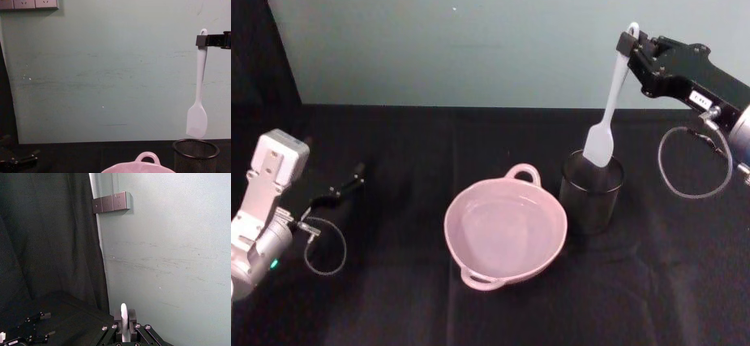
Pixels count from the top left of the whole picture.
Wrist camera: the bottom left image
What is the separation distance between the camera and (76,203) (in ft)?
2.92

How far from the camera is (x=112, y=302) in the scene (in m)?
1.11

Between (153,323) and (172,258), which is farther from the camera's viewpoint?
(153,323)

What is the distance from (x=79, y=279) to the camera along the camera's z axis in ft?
3.35

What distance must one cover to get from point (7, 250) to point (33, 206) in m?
0.27

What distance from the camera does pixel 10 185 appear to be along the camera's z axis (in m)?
0.70

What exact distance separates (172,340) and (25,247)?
1009 mm

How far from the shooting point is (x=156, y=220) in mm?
720

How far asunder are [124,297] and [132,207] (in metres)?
0.59

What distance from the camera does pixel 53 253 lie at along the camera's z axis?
898mm

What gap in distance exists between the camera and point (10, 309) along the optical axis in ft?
2.58

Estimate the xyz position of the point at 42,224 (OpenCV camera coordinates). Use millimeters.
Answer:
(-420, -205, 822)

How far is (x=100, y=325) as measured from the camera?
605 mm

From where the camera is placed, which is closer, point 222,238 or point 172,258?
point 222,238

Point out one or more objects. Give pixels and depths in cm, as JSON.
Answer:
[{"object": "spoon", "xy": [123, 312], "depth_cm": 15.2}]

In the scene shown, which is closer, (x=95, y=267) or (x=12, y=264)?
(x=12, y=264)

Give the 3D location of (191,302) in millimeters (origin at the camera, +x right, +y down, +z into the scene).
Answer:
(379, 217, 719)

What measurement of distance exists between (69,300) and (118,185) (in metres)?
0.71
